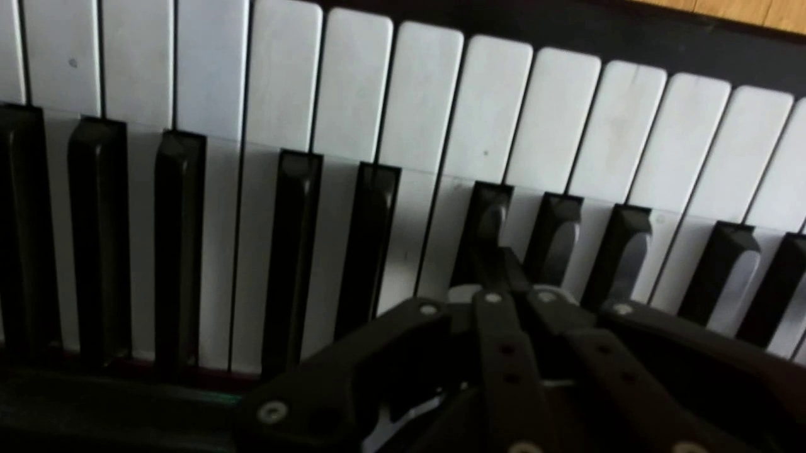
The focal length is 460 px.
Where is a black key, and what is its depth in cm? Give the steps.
Position in the image: (29, 297)
Edges: (13, 105), (33, 355)
Apparent span = √((33 - 13)² + (355 - 105)²) = 251 px
True span ≈ 9.5 cm
Distance = focal length · true span / apparent span = 460 · 9.5 / 251 = 17.4 cm
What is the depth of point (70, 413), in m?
0.170
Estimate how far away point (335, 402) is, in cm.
8.9
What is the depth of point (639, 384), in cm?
8.6
